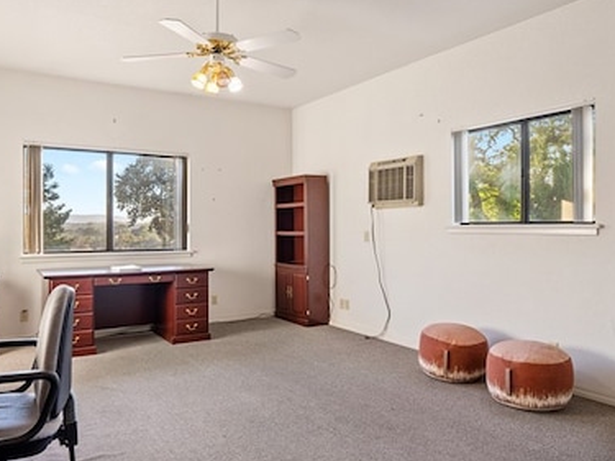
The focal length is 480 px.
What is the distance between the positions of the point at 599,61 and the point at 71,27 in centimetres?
386

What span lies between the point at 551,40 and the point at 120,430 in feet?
13.1

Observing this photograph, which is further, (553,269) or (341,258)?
(341,258)

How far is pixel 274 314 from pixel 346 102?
280 cm

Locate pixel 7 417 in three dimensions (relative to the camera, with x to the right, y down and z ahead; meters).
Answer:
(-1.09, 0.68, 1.62)

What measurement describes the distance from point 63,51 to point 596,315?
188 inches

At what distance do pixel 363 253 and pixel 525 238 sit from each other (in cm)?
189

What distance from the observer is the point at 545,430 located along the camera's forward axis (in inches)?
113

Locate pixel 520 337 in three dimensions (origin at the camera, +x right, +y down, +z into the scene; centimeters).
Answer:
(165, 84, 387)

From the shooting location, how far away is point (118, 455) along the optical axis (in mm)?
2381

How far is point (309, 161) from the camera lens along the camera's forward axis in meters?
6.29

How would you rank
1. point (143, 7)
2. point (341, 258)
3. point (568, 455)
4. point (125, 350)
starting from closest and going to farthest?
point (568, 455), point (143, 7), point (125, 350), point (341, 258)

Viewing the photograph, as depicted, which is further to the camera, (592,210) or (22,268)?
(22,268)

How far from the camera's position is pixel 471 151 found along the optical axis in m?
4.48

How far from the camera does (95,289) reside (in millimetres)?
4913

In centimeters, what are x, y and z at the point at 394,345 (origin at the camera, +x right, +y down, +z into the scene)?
(86, 117, 489)

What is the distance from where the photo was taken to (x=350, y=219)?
561cm

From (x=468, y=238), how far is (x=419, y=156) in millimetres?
954

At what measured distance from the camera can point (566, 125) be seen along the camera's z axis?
3.80m

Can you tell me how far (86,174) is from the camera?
5.12 m

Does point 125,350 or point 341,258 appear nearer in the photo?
point 125,350

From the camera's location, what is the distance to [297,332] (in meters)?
5.37

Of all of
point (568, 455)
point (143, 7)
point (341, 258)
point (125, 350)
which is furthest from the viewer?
point (341, 258)
